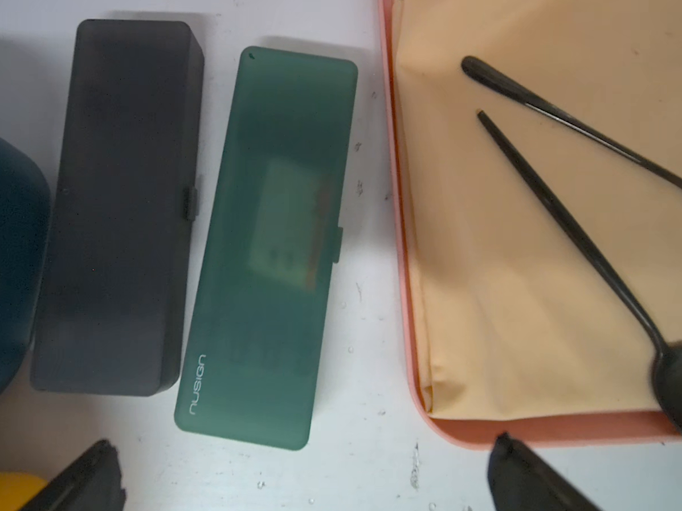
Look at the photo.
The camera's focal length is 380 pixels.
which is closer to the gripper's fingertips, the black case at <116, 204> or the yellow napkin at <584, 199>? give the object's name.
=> the black case
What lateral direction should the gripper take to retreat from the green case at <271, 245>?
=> right
